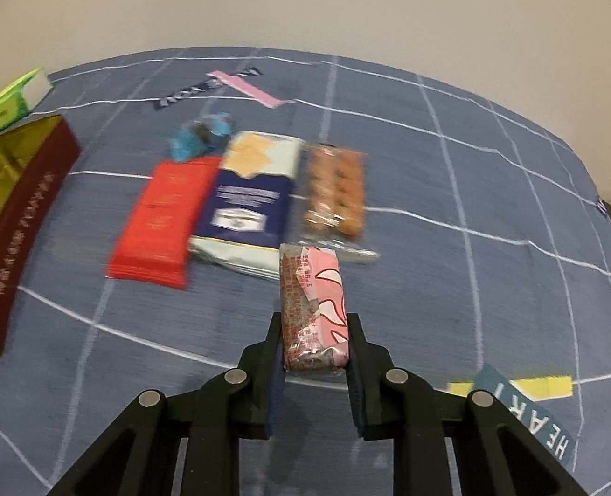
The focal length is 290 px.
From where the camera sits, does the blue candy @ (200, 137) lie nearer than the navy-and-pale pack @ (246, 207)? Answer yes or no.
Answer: no
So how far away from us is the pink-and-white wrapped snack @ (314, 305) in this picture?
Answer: ~10.6cm
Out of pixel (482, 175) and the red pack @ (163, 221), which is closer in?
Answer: the red pack @ (163, 221)
